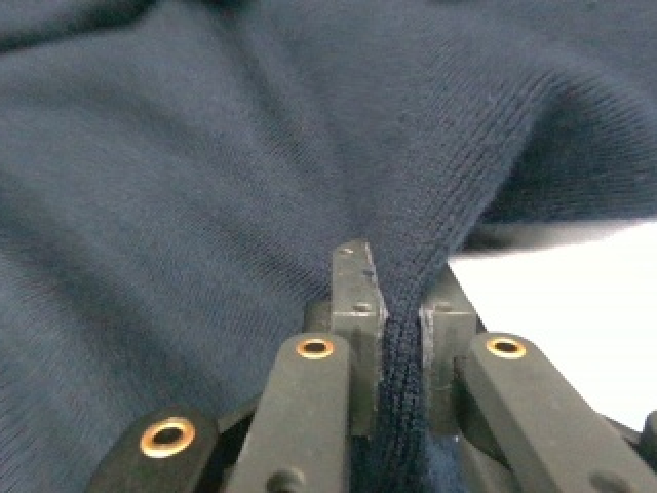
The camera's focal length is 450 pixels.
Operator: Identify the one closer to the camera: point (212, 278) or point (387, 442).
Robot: Point (387, 442) is closer to the camera.
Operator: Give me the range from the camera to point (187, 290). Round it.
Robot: Roughly 13 centimetres.
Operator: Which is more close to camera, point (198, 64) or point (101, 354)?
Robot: Point (101, 354), by the look of it.
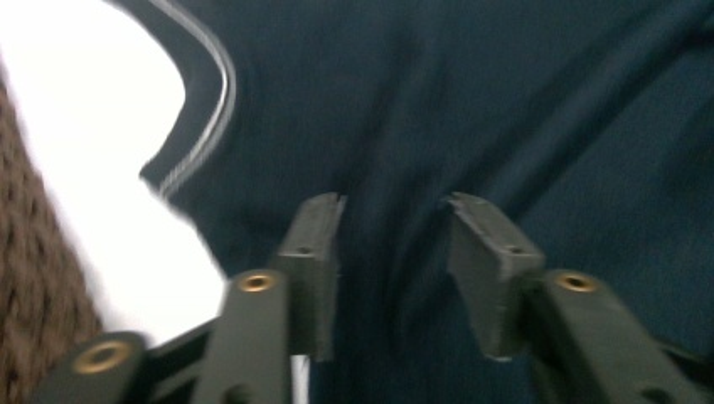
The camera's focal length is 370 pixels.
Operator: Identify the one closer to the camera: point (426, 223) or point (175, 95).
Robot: Point (426, 223) is closer to the camera.
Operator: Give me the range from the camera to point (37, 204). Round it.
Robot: Roughly 15 centimetres.
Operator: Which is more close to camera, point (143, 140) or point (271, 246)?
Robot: Point (271, 246), by the look of it.
